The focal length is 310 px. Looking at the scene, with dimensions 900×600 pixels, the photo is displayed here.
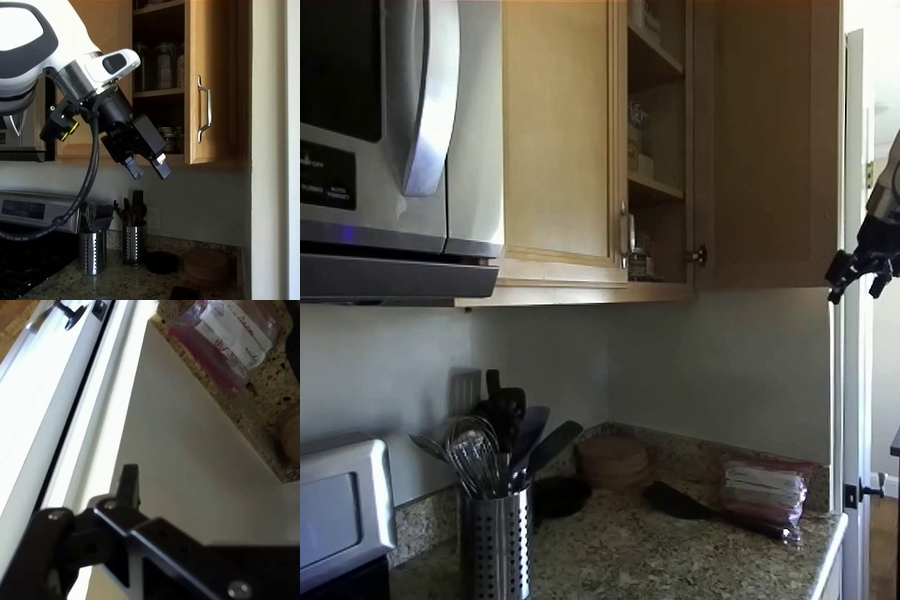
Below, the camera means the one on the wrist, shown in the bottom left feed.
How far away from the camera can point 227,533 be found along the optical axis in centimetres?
51.6

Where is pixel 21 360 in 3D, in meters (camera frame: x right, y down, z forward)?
(-0.312, -0.219, 0.765)

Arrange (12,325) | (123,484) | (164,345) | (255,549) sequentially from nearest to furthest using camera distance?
(255,549) → (123,484) → (164,345) → (12,325)

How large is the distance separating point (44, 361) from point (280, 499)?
0.67 m

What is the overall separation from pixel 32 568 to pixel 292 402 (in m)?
0.78

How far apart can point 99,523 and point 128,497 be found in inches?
0.76

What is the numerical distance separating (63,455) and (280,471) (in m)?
0.63

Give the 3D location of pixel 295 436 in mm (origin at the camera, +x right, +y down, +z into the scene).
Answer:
(352, -33, 723)

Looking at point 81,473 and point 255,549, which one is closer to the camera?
point 255,549

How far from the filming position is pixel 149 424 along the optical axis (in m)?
0.42

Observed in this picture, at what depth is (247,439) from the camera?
2.376ft

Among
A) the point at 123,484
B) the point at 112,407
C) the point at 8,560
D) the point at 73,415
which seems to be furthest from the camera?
the point at 73,415

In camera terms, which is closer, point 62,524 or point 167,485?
point 62,524

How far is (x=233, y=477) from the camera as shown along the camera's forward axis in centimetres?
60.5

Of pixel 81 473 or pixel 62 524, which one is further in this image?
pixel 81 473

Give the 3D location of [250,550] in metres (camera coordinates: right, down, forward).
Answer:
(0.031, 0.031, 0.093)

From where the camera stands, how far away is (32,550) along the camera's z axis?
0.09 meters

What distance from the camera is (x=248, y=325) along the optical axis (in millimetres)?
529

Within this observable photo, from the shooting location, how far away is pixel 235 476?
61.4 cm

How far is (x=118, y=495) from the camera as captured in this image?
0.13 metres

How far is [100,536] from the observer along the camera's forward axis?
0.11 meters

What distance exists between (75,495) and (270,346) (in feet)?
1.48

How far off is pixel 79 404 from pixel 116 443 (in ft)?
0.47
